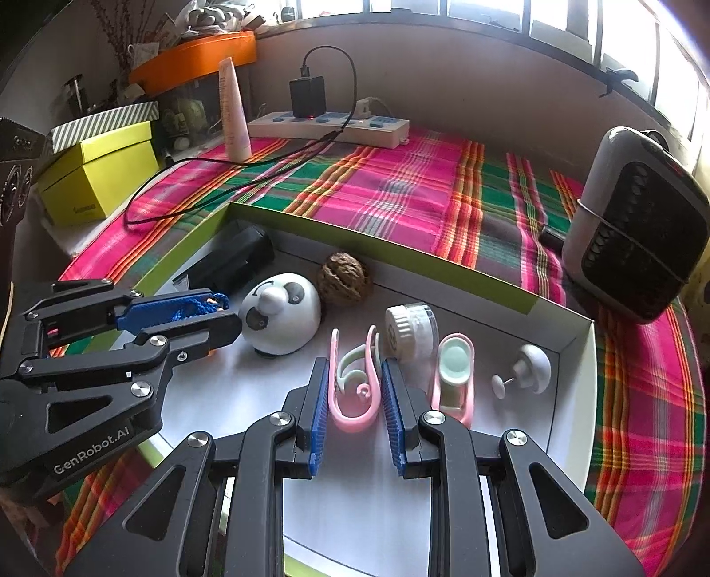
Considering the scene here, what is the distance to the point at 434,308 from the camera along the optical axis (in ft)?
0.49

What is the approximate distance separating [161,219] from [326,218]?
0.579ft

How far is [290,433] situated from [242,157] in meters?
0.34

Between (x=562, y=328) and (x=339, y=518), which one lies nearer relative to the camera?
(x=339, y=518)

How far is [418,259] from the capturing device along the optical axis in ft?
0.44

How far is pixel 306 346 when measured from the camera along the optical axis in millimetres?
139

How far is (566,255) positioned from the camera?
0.16 m

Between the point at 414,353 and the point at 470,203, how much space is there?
0.578ft

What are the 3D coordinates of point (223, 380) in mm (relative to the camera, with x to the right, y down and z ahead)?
(-68, 43, 126)

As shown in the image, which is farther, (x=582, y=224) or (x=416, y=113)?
(x=416, y=113)

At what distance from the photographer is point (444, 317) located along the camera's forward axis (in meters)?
0.15

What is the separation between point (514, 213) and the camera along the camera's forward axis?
22.0 cm

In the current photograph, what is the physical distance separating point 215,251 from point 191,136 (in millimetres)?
434

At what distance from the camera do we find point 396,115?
0.41 m

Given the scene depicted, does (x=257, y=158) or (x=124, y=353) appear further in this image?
(x=257, y=158)

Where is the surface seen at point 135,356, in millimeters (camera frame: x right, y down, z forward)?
(-79, 21, 74)

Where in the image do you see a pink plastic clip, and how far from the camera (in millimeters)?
(355,400), 107 millimeters

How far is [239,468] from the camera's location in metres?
0.06
